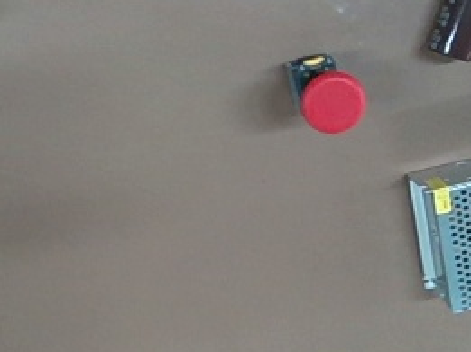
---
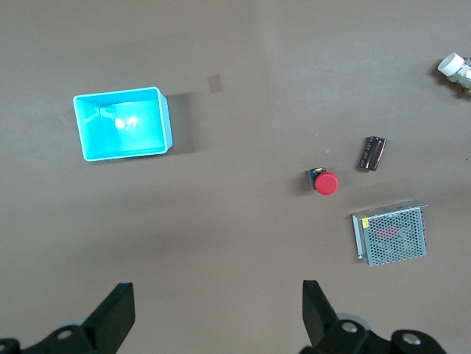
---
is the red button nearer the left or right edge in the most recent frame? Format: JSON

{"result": "right"}

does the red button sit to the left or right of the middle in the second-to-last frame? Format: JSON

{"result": "right"}

